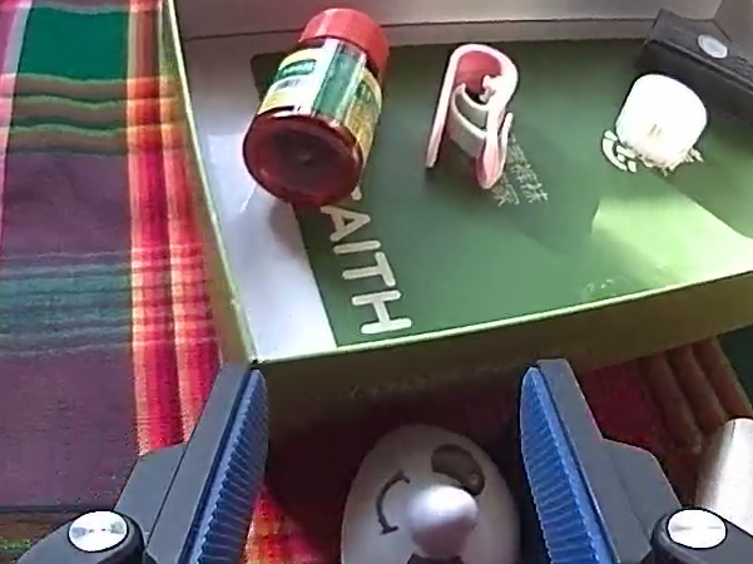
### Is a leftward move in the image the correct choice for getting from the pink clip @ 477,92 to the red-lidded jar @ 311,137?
Yes.

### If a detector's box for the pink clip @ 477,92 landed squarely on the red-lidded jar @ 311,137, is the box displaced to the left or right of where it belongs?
Left.

